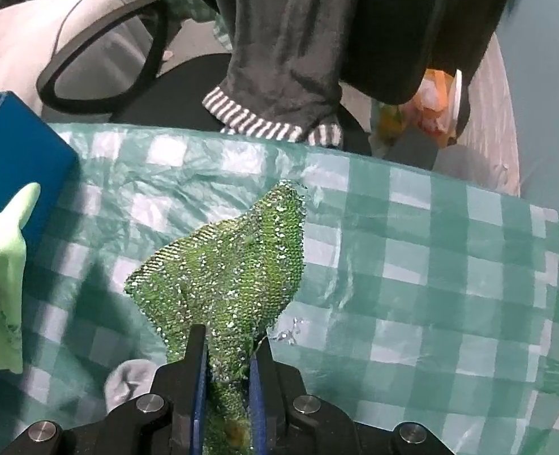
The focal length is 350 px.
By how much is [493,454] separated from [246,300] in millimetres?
243

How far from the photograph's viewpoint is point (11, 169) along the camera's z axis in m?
0.218

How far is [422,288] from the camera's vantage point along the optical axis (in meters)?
0.239

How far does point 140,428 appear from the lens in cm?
6.3

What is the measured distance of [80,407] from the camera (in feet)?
0.718

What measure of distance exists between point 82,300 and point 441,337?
0.282 m

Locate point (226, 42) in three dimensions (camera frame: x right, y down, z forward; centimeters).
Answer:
(-19.4, -76.3, 128.5)

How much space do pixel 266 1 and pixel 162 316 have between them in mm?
494

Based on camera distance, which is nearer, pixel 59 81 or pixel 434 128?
pixel 434 128

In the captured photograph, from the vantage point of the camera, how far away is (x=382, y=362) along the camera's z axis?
0.224 meters

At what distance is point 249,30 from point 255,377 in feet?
1.820

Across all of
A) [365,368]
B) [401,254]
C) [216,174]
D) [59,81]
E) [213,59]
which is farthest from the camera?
[59,81]

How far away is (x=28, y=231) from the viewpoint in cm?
25.4

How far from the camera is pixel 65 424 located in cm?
21.3

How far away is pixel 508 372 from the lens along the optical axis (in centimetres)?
21.0

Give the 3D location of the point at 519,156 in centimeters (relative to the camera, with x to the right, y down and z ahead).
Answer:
(49.7, -15.1, 58.3)

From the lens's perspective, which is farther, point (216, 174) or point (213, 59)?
point (213, 59)

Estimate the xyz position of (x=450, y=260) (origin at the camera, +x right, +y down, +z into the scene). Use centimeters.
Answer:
(13.2, 2.3, 24.5)

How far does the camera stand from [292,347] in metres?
0.231

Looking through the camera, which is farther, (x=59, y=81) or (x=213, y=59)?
(x=59, y=81)

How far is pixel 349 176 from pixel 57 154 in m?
0.260

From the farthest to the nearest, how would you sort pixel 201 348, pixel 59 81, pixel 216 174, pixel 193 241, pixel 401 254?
pixel 59 81 > pixel 216 174 > pixel 401 254 > pixel 193 241 > pixel 201 348

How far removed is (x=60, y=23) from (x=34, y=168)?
0.917 m
